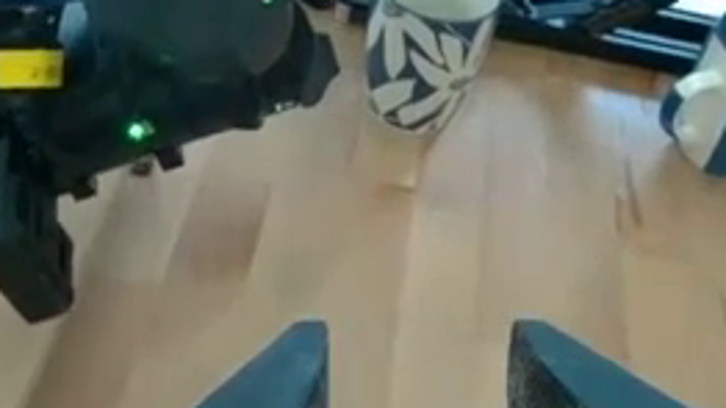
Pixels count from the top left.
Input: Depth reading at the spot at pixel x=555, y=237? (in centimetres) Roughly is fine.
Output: Around 61 centimeters.
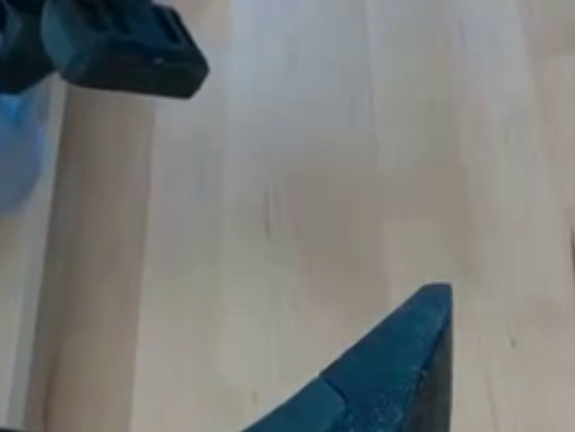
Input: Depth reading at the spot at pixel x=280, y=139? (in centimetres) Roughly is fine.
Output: Around 45 centimeters.
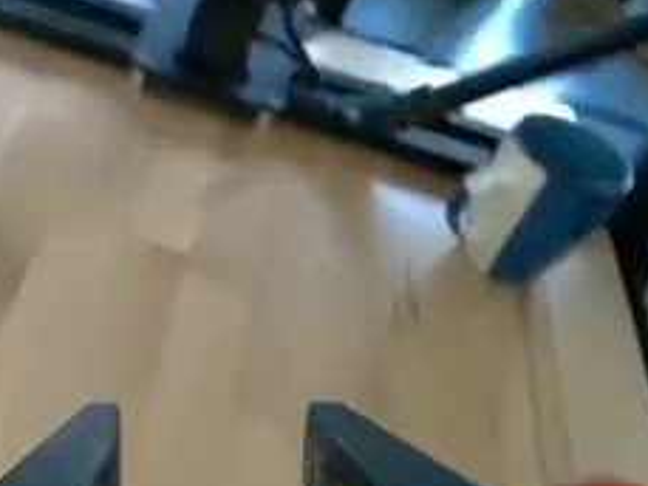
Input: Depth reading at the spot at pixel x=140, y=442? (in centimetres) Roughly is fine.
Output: Around 48 centimeters.
